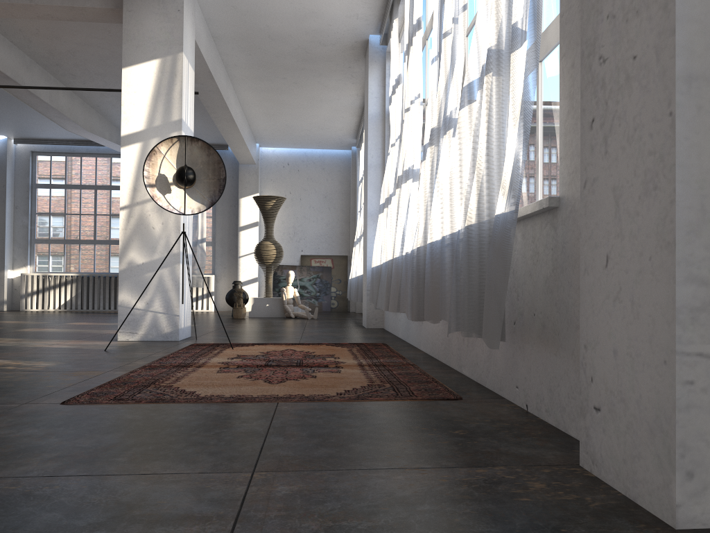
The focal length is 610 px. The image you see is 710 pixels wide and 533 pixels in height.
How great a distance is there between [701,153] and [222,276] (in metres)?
14.3

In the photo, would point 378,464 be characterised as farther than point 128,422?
No

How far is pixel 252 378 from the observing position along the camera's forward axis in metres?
3.46

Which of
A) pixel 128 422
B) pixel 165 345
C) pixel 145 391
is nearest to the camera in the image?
pixel 128 422

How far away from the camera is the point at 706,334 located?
133cm

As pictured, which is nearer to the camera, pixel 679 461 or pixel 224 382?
pixel 679 461

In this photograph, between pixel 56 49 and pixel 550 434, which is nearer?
pixel 550 434

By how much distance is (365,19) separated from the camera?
782 centimetres

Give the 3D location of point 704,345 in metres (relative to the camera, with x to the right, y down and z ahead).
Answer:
(0.70, 0.14, 1.33)

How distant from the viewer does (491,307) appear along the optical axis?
2380 millimetres

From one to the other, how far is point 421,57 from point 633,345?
4.52m

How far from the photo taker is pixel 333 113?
11986mm

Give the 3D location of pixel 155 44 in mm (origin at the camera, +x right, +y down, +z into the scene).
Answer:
(-2248, -2340, 6114)

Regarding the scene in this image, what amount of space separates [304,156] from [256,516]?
46.9ft

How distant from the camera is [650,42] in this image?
144 cm

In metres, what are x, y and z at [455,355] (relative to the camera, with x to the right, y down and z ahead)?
(0.48, 0.49, 4.00)

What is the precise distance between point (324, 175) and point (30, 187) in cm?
687

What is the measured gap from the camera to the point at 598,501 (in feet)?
4.87

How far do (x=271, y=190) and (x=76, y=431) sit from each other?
13234 mm

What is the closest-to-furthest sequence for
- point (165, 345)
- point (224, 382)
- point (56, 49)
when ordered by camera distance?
point (224, 382) < point (165, 345) < point (56, 49)

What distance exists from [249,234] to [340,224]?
224cm

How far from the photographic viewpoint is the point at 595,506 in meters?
1.45

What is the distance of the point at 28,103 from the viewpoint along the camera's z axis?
32.5 feet
